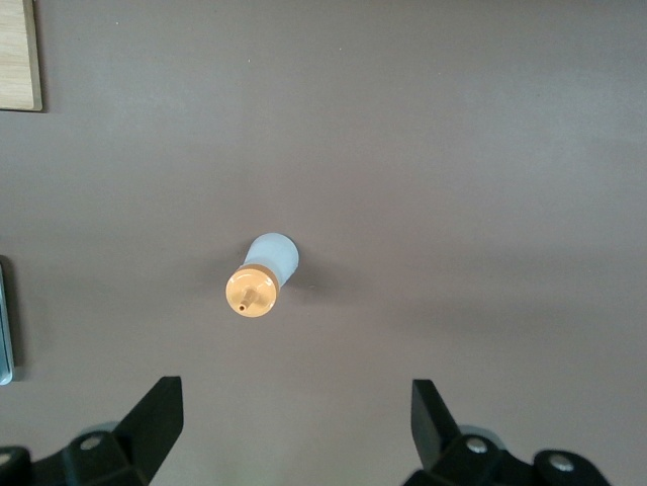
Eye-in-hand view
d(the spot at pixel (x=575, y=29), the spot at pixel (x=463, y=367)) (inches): 19
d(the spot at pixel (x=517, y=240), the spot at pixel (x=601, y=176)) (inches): 5
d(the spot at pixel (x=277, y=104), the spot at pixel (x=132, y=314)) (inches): 15
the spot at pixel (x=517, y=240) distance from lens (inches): 22
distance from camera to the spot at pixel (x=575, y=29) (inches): 19
